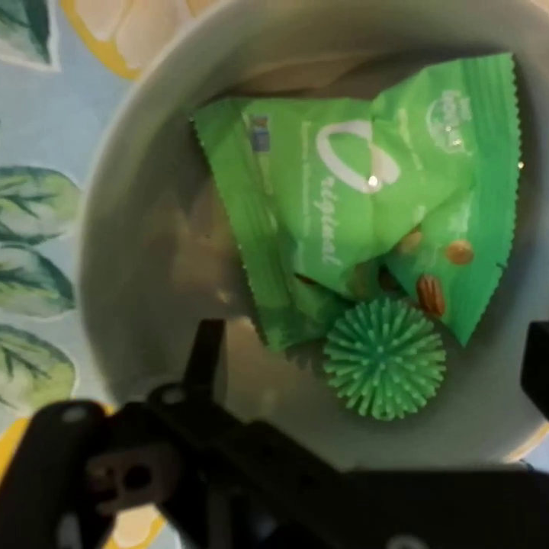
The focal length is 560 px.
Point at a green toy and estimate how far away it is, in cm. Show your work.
Pixel: (385, 358)
Opposite edges: (346, 310), (422, 408)
Span in the image = sqrt((422 - 346)^2 + (408 - 310)^2) = 124 px
Real span ≈ 3.9 cm
Distance = focal length * real span / span in the image = 560 * 3.9 / 124 = 17.6 cm
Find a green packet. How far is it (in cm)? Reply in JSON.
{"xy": [363, 199], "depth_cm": 15.9}
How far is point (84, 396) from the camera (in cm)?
20.4
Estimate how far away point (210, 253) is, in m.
0.186
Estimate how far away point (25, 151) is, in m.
0.175
